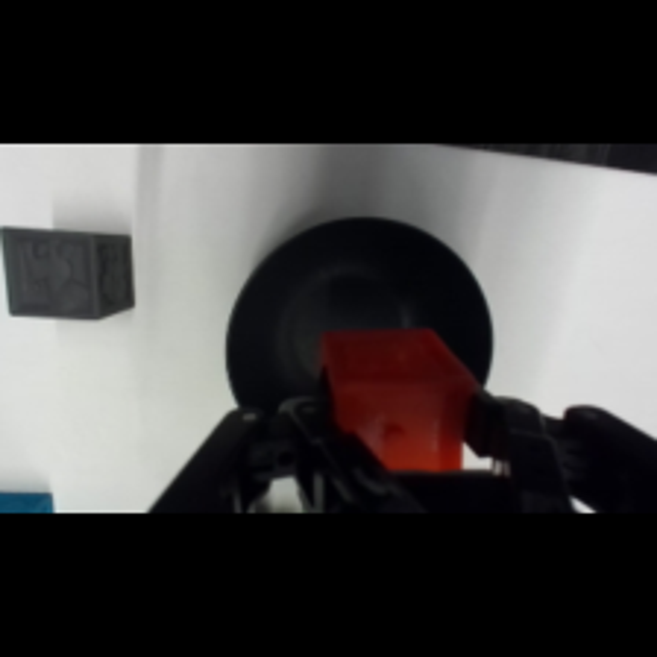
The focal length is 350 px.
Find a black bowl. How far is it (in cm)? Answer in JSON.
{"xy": [350, 274], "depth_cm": 27.8}
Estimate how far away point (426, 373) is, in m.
0.132
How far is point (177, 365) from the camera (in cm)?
28.6
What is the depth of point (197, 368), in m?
0.288
